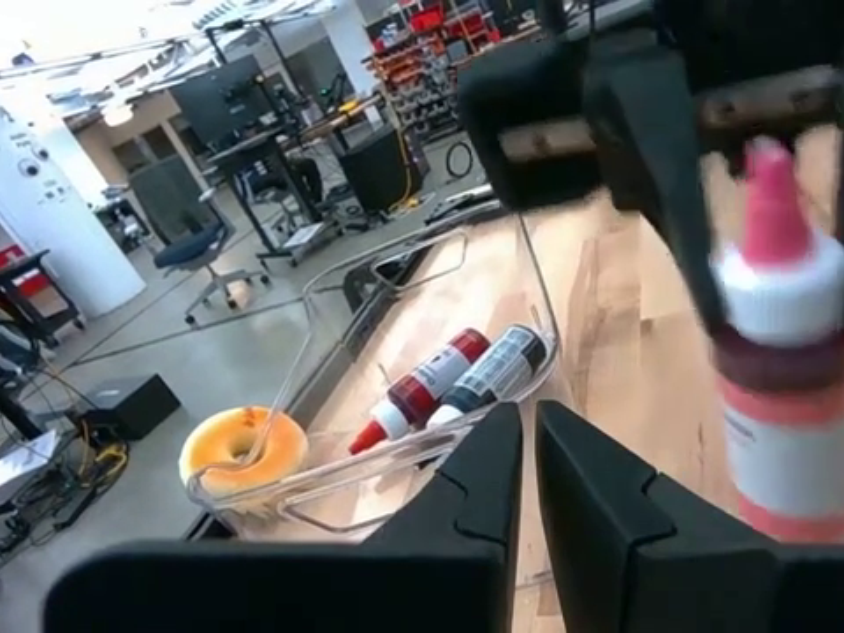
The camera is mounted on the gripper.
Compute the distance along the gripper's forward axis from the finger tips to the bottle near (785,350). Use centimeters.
2 centimeters
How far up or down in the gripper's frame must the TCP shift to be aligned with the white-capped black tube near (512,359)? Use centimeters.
down: 9 centimeters
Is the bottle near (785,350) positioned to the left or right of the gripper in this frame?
right
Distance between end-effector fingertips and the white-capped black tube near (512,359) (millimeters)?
259 millimeters
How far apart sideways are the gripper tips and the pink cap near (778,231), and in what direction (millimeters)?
right: 52 millimeters
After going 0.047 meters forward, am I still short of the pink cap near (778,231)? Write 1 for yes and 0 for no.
0
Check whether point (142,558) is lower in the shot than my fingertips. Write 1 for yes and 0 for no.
1
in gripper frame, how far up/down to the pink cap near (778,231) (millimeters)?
up: 33 millimeters
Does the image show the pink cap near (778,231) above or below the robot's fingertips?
above
